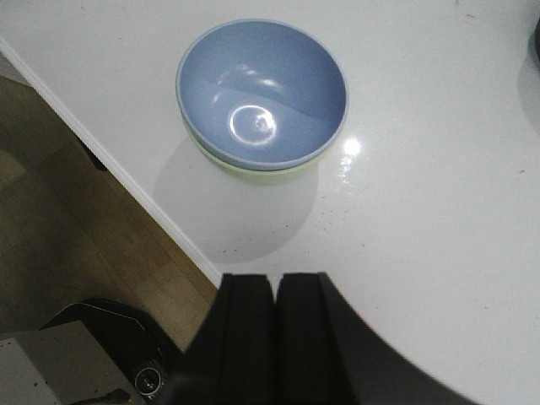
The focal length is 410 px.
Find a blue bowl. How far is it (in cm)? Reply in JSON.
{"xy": [261, 93], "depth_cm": 38.1}
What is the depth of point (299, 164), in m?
0.310
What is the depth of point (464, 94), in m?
0.421
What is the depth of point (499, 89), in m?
0.426
